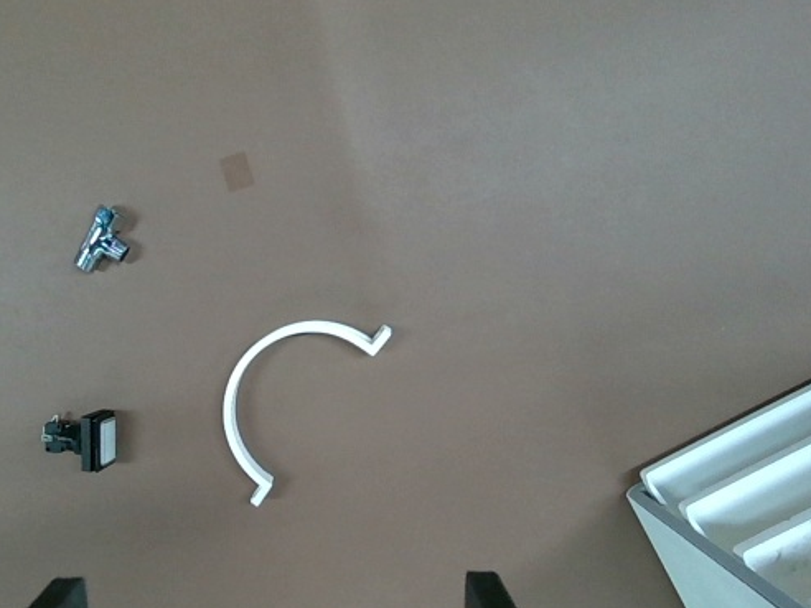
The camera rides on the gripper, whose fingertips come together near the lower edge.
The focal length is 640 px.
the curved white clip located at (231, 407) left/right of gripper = left
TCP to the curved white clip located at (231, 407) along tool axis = 0.403 m
